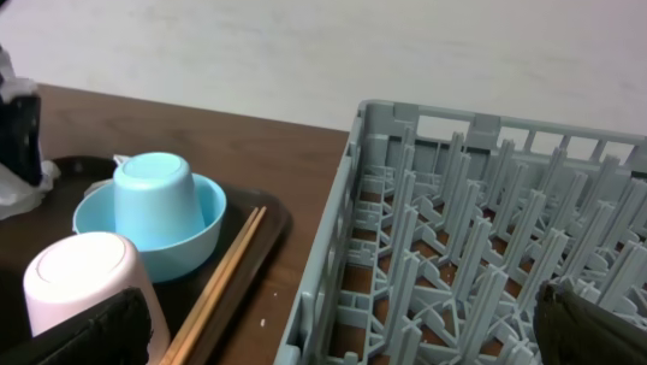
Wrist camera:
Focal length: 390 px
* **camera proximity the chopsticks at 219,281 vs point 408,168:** the chopsticks at 219,281
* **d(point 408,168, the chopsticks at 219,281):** 22.8 cm
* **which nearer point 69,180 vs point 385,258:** point 385,258
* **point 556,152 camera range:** 42.4 cm
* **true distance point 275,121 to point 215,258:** 33.8 cm
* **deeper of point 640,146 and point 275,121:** point 275,121
